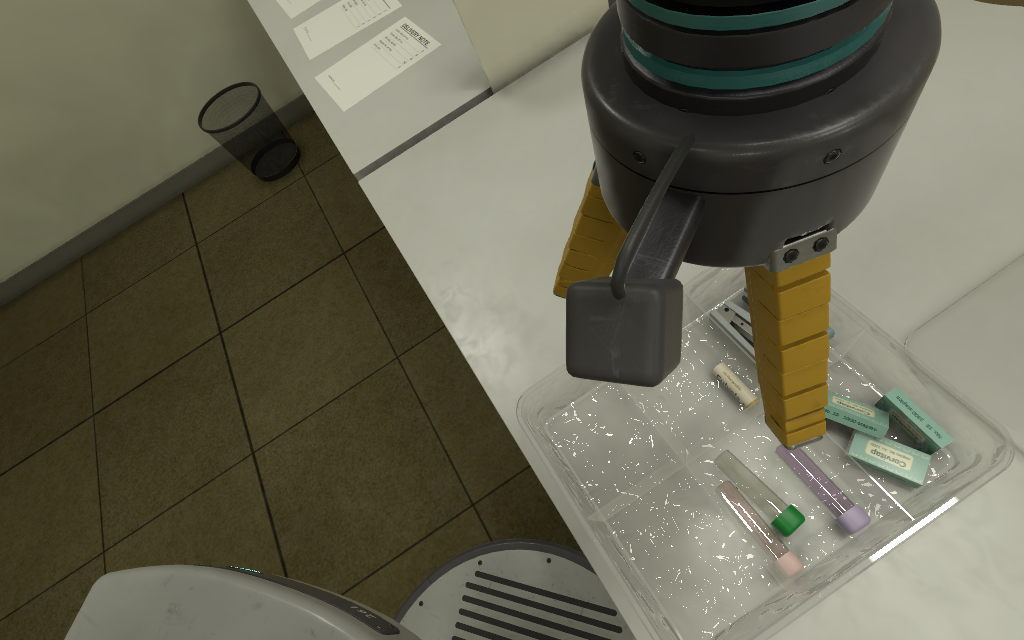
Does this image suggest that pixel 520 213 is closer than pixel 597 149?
No

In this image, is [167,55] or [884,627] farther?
[167,55]

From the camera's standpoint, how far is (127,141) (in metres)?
2.025

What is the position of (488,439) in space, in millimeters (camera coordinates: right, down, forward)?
(-61, 309, 1348)

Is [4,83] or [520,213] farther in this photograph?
[4,83]

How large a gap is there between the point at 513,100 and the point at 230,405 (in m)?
1.352

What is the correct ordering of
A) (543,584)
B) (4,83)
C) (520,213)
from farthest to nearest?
(4,83)
(543,584)
(520,213)

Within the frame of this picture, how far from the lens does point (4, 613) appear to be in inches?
58.54

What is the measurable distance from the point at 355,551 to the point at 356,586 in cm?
7.9

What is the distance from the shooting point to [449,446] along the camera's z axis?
1367mm

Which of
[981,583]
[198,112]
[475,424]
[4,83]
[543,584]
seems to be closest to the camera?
[981,583]

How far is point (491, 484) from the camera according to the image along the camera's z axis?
50.77 inches

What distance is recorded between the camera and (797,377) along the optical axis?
0.185 m

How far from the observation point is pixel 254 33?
1985 mm

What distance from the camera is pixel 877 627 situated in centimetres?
39.4

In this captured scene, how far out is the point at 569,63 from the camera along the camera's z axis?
80.4cm

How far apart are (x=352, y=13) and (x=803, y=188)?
46.15 inches

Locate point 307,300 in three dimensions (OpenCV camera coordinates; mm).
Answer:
(-688, -66, 1753)

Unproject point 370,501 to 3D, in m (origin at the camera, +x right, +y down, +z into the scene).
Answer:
(-0.367, 0.471, 1.353)

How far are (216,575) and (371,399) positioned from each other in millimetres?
1136

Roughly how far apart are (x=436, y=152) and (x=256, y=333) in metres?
1.246

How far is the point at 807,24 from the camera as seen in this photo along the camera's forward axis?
4.13 inches

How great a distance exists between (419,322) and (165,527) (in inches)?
36.15
